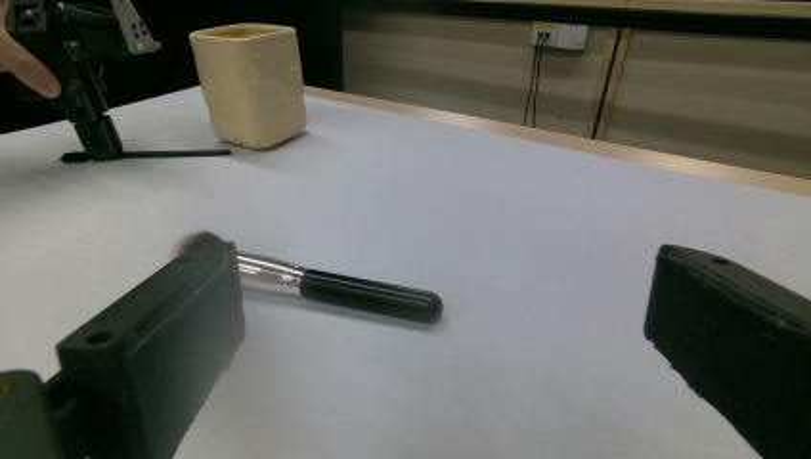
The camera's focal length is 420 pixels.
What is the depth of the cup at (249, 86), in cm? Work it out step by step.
True span ≈ 9.7 cm
Opposite edges: (203, 93), (301, 79)
Span in pixels = √((301 - 203)² + (93 - 79)²) = 99 px
Distance from the camera = focal length × true span / span in pixels = 420 × 9.7 / 99 = 41.2 cm
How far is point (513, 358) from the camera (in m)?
0.21
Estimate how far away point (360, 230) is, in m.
0.30
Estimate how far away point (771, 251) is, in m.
0.28
